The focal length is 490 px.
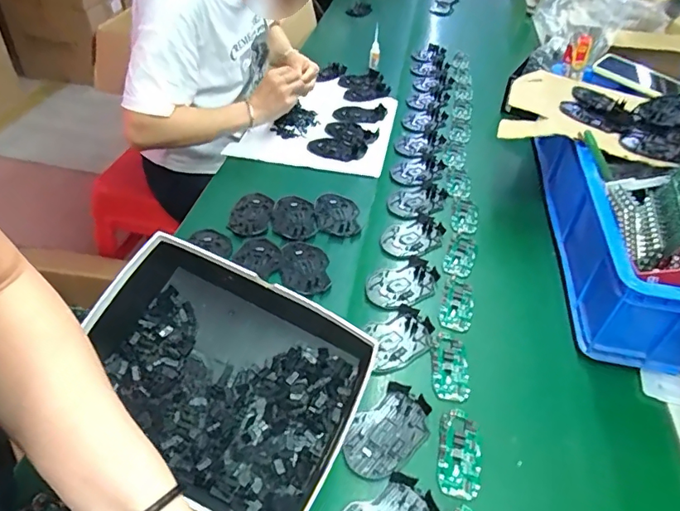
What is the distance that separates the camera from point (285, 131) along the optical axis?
1015 mm

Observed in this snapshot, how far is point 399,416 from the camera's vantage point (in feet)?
1.865

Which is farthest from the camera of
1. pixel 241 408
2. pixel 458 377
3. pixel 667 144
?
pixel 667 144

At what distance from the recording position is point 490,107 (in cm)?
135.9

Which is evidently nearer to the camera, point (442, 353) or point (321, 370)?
point (321, 370)

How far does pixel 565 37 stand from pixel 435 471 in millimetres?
948

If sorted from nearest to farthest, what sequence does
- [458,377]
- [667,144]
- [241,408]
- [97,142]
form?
[241,408], [458,377], [667,144], [97,142]

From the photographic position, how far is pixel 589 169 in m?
0.700

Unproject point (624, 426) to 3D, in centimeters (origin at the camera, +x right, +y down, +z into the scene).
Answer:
(32.9, 19.9, 57.8)

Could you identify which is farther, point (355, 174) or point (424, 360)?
point (355, 174)

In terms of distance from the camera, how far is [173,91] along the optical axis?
858mm

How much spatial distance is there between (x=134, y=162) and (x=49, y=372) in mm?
901

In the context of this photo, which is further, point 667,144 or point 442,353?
point 667,144

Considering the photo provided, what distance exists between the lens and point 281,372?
51.2cm

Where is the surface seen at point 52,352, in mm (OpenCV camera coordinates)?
(-199, 67, 335)

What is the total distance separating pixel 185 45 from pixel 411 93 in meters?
0.578

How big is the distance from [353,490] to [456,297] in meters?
0.315

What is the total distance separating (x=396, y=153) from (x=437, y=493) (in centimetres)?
66.5

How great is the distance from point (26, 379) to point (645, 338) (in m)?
0.649

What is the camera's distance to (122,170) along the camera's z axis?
45.39 inches

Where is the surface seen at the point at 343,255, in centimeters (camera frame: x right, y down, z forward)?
(0.4, 0.1, 76.2)

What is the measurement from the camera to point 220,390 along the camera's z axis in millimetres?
503

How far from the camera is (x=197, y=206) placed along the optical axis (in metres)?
0.818
